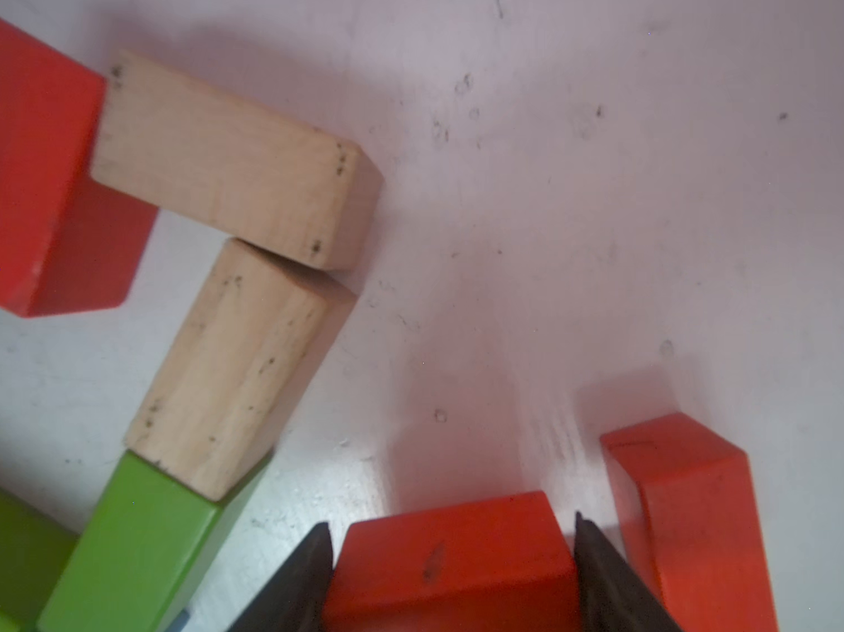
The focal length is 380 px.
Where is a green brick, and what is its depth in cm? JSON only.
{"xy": [158, 530], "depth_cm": 10.7}
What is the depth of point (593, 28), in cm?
11.1
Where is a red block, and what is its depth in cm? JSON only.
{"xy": [682, 486], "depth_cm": 10.4}
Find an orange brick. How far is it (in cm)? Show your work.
Pixel: (455, 583)
Edges: (325, 606), (576, 574)
Apparent size = sqrt((576 - 325)**2 + (606 - 574)**2) = 253 px
Actual size ~ 5.2 cm
Depth = focal length * actual size / apparent size = 380 * 5.2 / 253 = 7.8 cm
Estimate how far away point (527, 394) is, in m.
0.127
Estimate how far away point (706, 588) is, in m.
0.108
